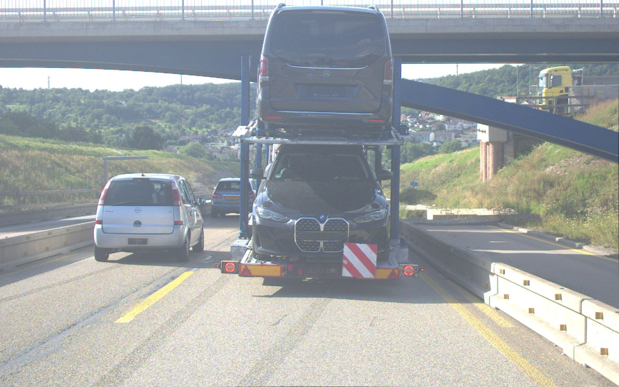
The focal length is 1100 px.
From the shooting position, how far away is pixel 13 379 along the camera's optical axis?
8.29 metres

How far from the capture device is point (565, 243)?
26500mm

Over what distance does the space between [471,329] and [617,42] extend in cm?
3245

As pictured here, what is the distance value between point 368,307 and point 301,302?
34.5 inches

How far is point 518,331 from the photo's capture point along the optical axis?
444 inches

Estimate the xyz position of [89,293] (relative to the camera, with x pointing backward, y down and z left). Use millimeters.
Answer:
(-14406, 1349, 2845)

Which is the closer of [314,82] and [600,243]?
[314,82]

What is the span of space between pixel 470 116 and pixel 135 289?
3345cm

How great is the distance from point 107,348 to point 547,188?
49.1 meters

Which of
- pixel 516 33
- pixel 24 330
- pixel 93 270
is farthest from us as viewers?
pixel 516 33

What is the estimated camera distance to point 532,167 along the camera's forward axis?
62.6 metres

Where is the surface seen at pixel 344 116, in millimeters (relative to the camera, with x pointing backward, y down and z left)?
(-14334, -945, -483)

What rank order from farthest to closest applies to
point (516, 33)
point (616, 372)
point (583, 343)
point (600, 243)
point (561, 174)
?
point (561, 174) → point (516, 33) → point (600, 243) → point (583, 343) → point (616, 372)

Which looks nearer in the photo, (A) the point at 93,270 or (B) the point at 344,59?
(B) the point at 344,59

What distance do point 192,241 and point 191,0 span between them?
70.4 ft

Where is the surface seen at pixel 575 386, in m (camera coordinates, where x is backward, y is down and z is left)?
(-8.14, 1.44, -1.97)

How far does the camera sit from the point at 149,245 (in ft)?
61.9

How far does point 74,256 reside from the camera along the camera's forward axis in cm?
2082

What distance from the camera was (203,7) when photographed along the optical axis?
42.0m

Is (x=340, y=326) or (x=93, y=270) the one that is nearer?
(x=340, y=326)

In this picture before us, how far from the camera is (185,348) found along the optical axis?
9845 millimetres

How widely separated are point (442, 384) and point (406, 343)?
1.95 meters

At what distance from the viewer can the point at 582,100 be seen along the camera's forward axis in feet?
237
